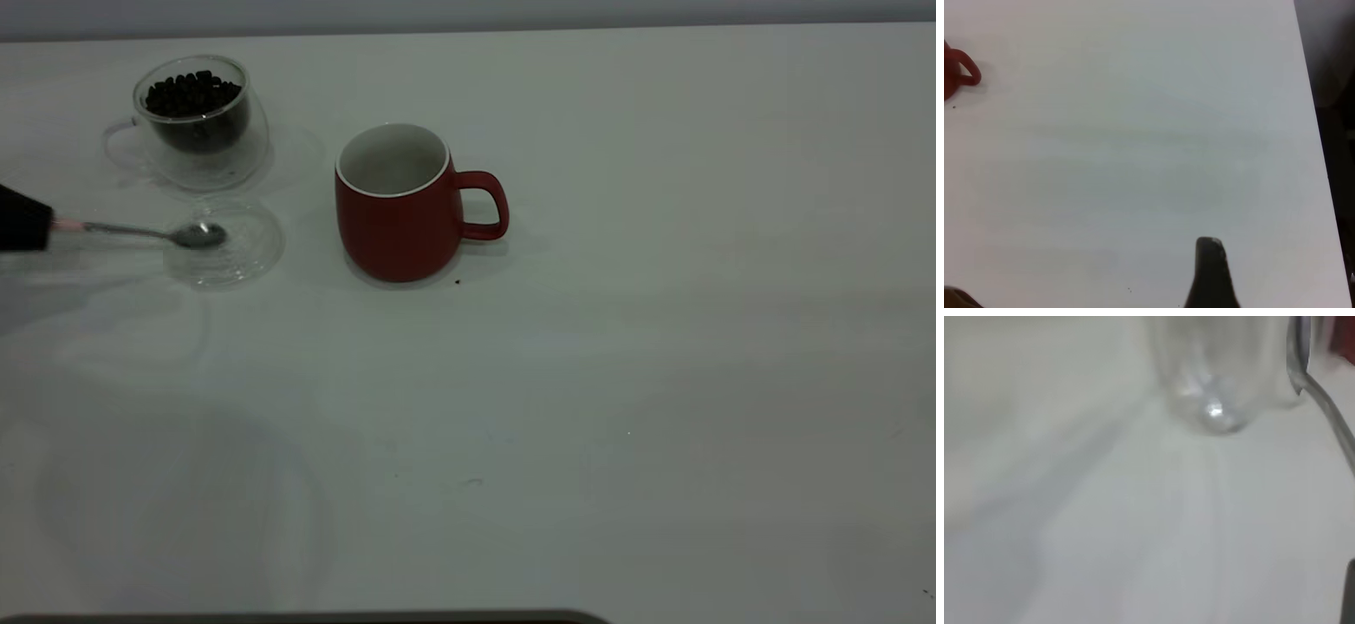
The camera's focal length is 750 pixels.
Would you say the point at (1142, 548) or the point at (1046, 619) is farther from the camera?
the point at (1142, 548)
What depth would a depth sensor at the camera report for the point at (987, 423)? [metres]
around 0.144 metres
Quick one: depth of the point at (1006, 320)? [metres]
around 0.146 metres
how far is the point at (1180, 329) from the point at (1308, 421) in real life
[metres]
around 0.134 metres
